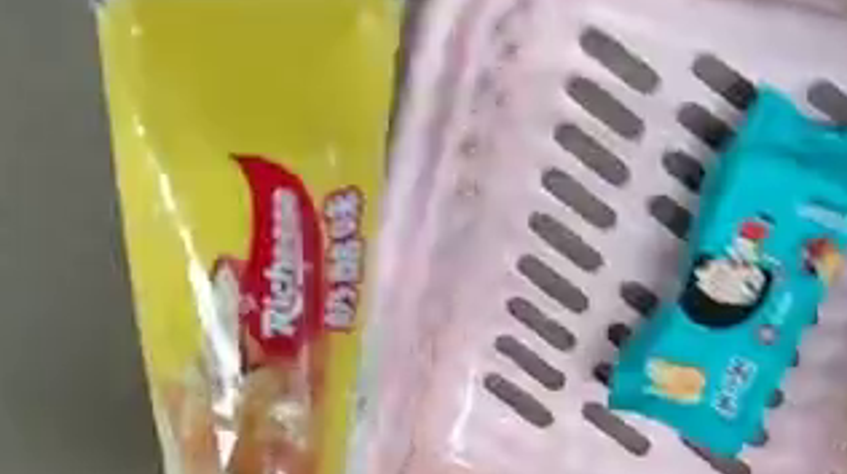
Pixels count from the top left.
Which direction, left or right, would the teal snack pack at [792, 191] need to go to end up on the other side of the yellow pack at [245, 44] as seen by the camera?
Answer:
left
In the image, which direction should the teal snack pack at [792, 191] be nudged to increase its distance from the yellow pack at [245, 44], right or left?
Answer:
right
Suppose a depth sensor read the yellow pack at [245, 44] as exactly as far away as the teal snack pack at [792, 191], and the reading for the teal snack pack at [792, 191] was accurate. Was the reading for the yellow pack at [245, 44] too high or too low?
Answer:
too high
